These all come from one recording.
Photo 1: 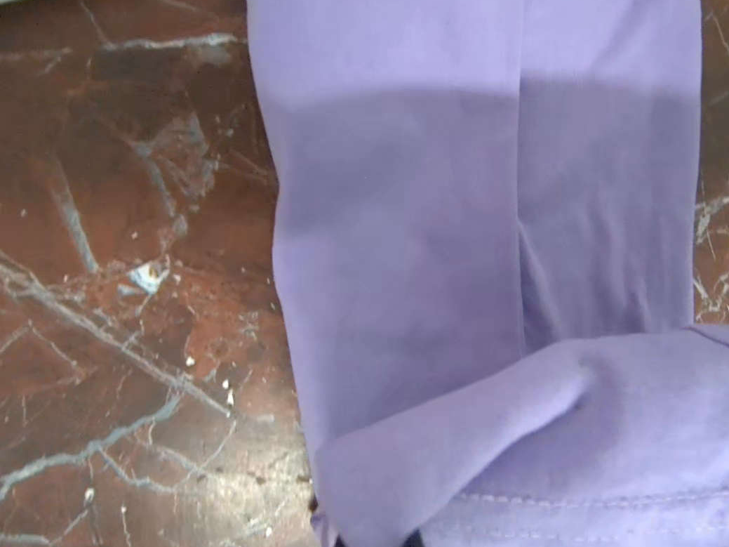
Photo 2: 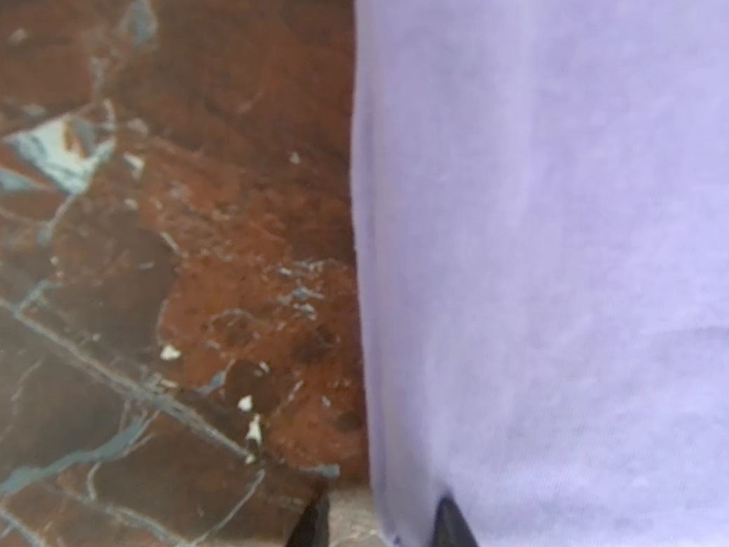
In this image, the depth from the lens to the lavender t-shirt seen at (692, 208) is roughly 71mm.
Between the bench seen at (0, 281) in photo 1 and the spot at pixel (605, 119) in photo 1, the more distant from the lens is the spot at pixel (605, 119) in photo 1.
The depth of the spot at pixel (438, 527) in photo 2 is 86mm.
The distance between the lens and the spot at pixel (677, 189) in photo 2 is 70mm.
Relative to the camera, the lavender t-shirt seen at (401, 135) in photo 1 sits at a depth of 166mm.
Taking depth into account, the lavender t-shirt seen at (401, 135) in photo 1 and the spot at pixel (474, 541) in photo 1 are 120mm apart.
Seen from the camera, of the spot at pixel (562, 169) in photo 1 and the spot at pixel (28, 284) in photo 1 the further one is the spot at pixel (562, 169) in photo 1.
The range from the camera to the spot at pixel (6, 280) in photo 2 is 75mm.
